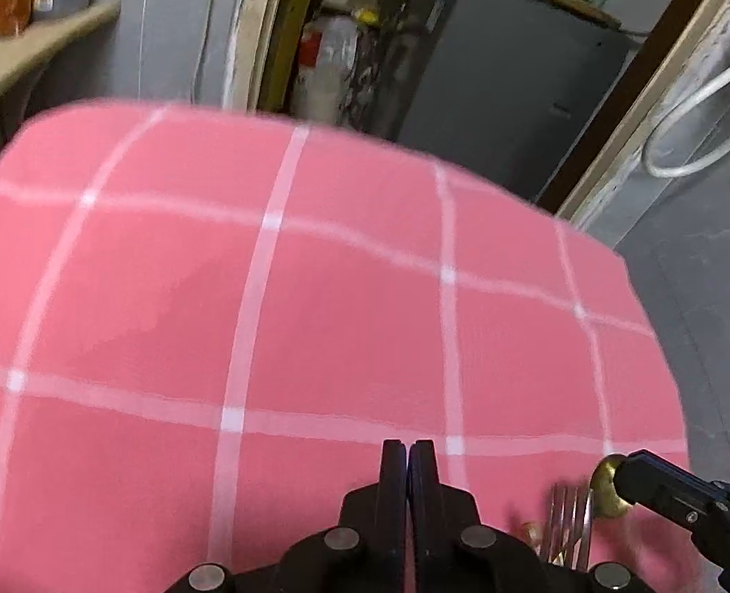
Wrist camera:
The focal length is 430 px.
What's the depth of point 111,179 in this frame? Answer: It's about 0.212 m away.
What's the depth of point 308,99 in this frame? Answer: It's about 1.516 m away.
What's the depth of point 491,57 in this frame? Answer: It's about 0.911 m away.
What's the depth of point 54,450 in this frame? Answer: It's about 0.137 m away.
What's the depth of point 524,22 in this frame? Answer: It's about 0.832 m away.
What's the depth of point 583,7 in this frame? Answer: It's about 0.836 m away.
